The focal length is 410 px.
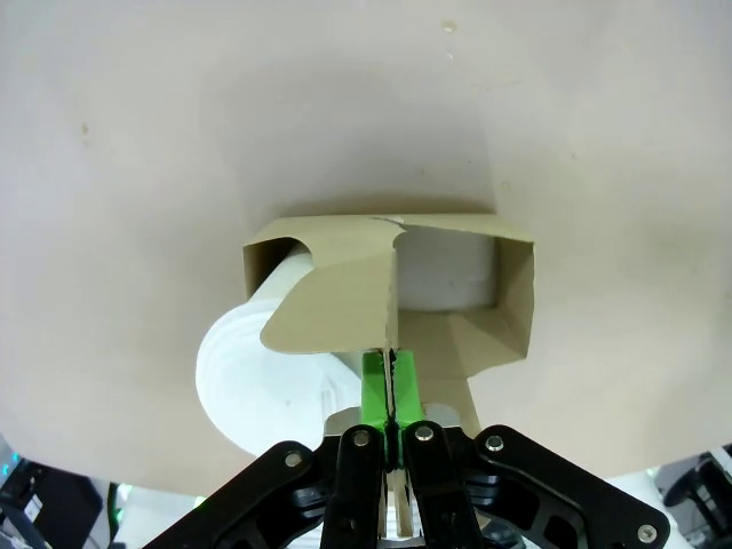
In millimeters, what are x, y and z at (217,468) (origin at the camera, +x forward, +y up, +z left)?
(417, -213, 167)

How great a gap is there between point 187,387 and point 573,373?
386 mm

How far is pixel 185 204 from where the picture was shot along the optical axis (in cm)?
31.4

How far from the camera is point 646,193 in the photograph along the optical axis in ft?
1.02

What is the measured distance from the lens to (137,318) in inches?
13.75

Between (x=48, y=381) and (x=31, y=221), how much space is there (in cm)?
19.5

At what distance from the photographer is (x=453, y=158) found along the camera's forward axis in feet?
1.00

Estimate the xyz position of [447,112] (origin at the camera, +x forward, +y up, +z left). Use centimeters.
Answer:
(29.2, 12.7, -6.2)

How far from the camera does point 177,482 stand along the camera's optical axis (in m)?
0.43

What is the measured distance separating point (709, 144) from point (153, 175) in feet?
1.69

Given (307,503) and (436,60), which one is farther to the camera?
(436,60)

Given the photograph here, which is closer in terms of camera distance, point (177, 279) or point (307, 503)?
point (307, 503)

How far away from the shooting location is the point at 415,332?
31.8cm

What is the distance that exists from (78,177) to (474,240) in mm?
350

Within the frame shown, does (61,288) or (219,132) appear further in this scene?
(61,288)

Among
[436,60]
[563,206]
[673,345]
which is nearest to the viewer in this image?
[436,60]

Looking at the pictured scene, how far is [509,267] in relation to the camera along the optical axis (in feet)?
1.03

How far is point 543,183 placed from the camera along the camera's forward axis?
1.019 feet

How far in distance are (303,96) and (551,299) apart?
0.883 ft

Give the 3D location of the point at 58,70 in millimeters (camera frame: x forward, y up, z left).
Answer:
(264, 189, 275)

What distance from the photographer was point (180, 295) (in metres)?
0.34

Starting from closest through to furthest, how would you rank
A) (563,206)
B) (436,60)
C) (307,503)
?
(307,503)
(436,60)
(563,206)

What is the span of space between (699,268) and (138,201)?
1.791ft
